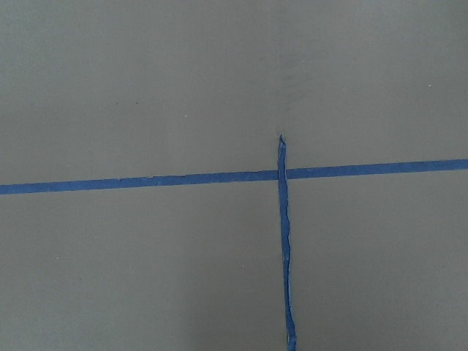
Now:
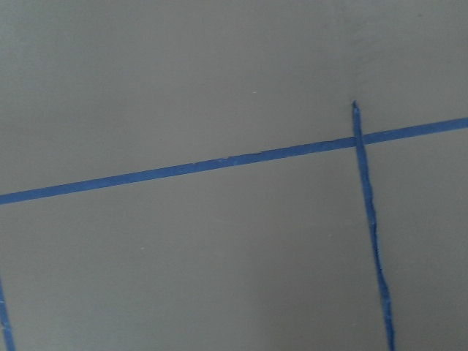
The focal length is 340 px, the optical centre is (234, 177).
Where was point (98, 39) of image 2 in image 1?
[41, 48]
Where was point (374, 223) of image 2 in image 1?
[288, 258]
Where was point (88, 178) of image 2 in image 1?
[14, 181]
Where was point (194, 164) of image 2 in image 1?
[118, 179]
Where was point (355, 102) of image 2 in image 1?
[282, 136]
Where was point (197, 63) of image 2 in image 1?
[133, 81]
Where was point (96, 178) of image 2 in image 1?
[22, 183]
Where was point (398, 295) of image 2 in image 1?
[306, 334]
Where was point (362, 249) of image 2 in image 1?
[274, 284]
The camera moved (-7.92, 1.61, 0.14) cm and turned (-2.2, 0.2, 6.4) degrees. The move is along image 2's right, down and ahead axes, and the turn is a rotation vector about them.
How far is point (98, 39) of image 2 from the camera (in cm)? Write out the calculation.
In image 1: (41, 48)
Lens distortion: small
With the camera's turn undone = (41, 48) rotated by (2.2, -0.2, -6.4) degrees = (23, 56)
Parallax in x = 23 − 98 = -75 px
Pixels from centre = 23 − 234 = -211 px
Depth = (focal length × move right − pixels from centre × move ahead) ÷ parallax = (340 × (-7.92) − (-211) × 0.14) ÷ (-75) = (-2692.8 − (-29.54)) ÷ (-75) = -2663.26 ÷ (-75) = 35.5 cm
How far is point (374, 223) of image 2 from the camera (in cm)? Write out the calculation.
In image 1: (288, 258)
Lens distortion: small
With the camera's turn undone = (288, 258) rotated by (2.2, -0.2, -6.4) degrees = (294, 238)
Parallax in x = 294 − 374 = -80 px
Pixels from centre = 294 − 234 = 60 px
Depth = (focal length × move right − pixels from centre × move ahead) ÷ parallax = (340 × (-7.92) − 60 × 0.14) ÷ (-80) = (-2692.8 − 8.4) ÷ (-80) = -2701.2 ÷ (-80) = 33.8 cm
